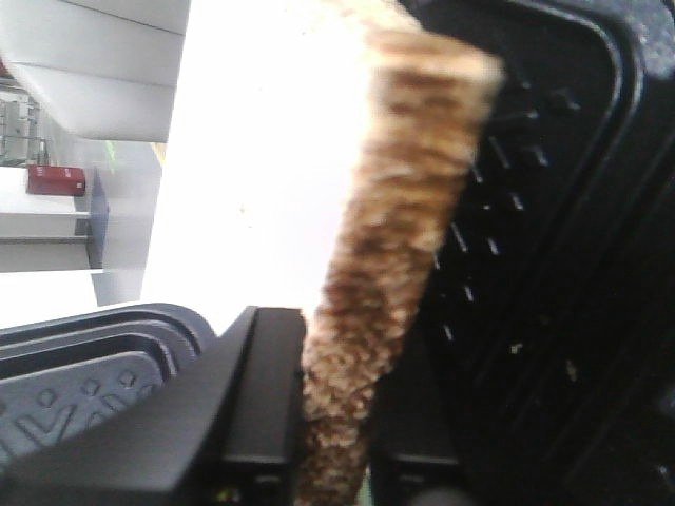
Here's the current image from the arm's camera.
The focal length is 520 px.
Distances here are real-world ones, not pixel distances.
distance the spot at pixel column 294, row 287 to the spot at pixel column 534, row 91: 6.9 centimeters.
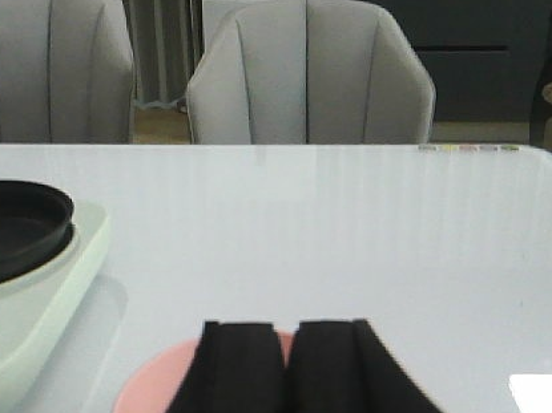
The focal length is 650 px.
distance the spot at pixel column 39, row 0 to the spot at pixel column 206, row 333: 161.3 centimeters.
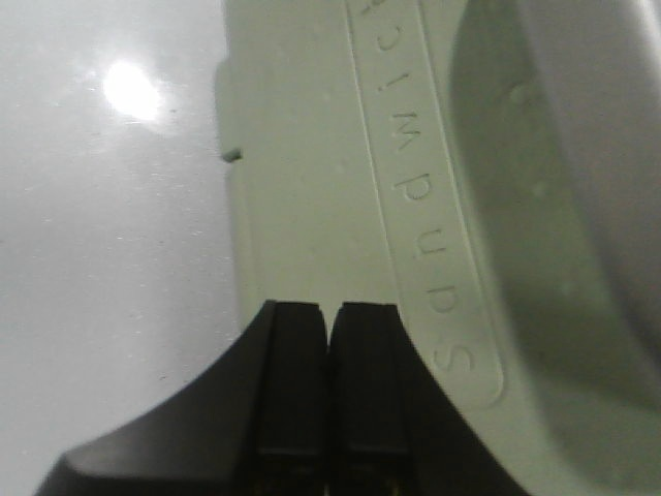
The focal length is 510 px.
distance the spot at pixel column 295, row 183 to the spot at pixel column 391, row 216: 4.9 centimeters.
